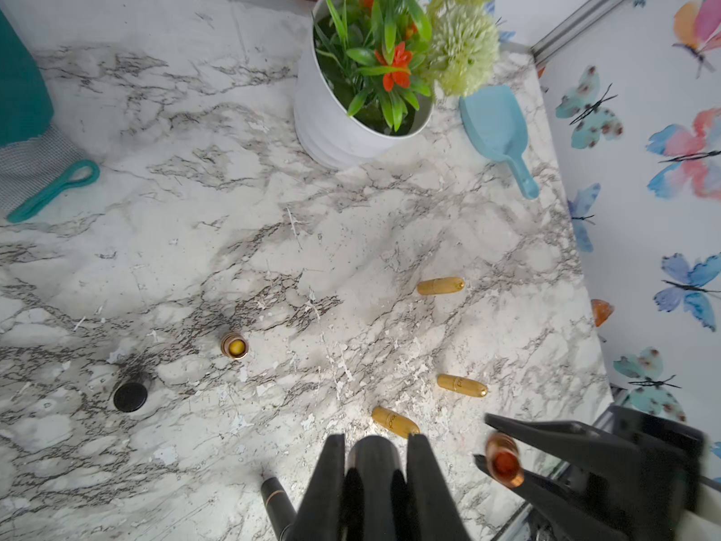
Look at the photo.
Operator: Is the gap between the camera and the spot at pixel <421, 231> smaller than 900 mm?
Robot: Yes.
Operator: At what distance from the camera does the spot at pixel <592, 360> appear?
Robot: ~603 mm.
Operator: Which one is closer to the lens, the spot at pixel <282, 219> or the spot at pixel <187, 369>, in this image?
Robot: The spot at pixel <187, 369>.
